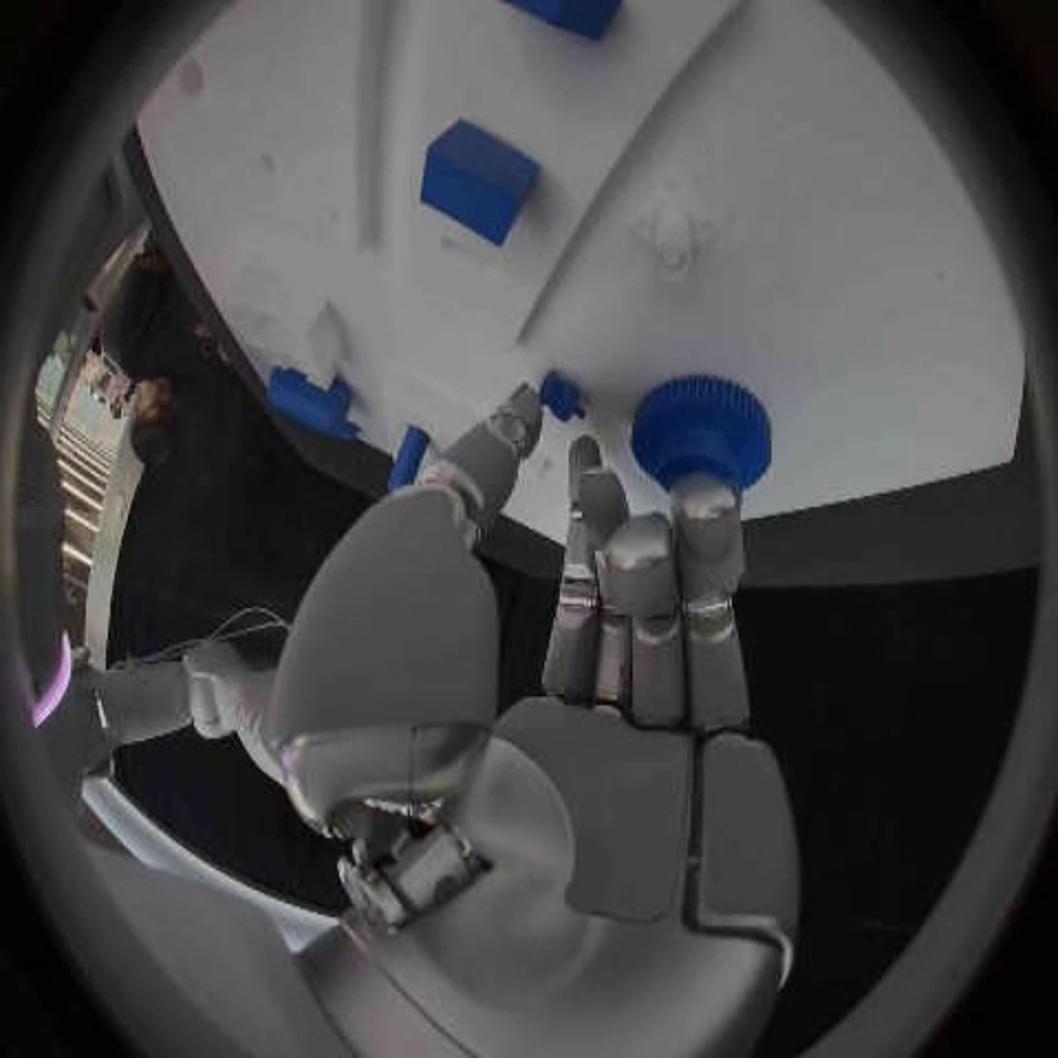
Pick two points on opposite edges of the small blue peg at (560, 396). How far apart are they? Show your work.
Real span ≈ 2.0 cm
Edges: (544, 380), (581, 417)
Span in the image = √((581 - 544)² + (417 - 380)²) = 52 px
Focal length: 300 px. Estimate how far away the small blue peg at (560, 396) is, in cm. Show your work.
Depth = focal length · real span / span in the image = 300 · 2.0 / 52 = 11.5 cm
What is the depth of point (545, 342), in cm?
11.0
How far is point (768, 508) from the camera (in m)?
0.145
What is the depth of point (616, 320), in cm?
9.1
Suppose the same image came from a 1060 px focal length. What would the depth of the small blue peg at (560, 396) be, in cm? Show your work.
Depth = focal length · real span / span in the image = 1060 · 2.0 / 52 = 40.8 cm
